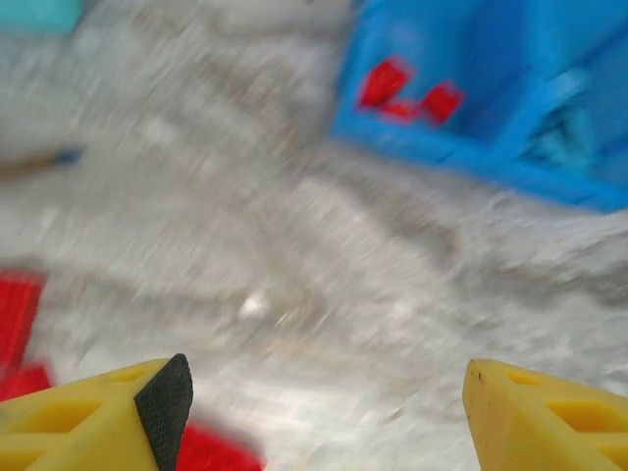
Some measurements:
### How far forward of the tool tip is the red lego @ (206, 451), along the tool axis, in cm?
10.6 cm.

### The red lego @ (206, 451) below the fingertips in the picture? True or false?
True.

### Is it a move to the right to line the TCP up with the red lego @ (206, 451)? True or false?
False.

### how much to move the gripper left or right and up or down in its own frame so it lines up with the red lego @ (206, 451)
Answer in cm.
8.1 cm left, 17.9 cm down.

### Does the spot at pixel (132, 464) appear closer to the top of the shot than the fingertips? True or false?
False.

